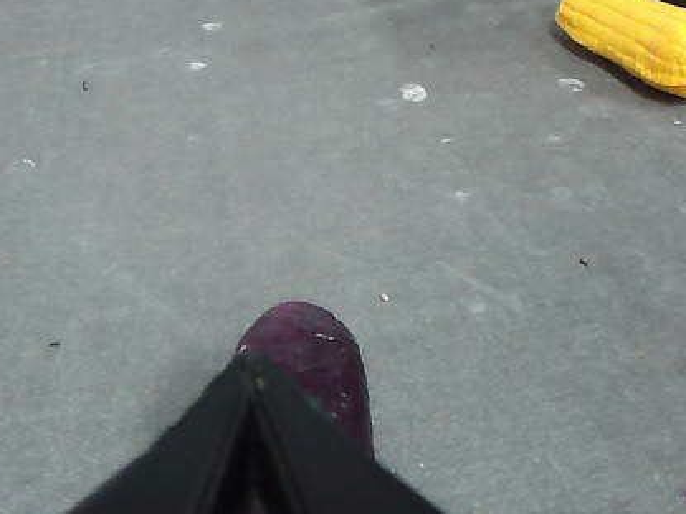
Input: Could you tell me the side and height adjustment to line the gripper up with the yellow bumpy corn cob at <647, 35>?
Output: Right: 0.218 m, up: 0.024 m
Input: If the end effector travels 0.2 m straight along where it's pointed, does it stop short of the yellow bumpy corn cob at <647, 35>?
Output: Yes
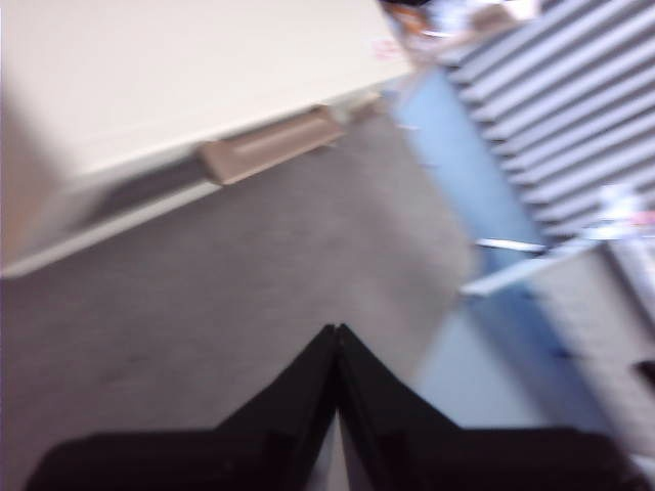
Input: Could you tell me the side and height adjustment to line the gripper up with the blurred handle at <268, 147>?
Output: Left: 0.044 m, up: 0.026 m
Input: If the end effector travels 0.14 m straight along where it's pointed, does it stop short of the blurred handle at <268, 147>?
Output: Yes
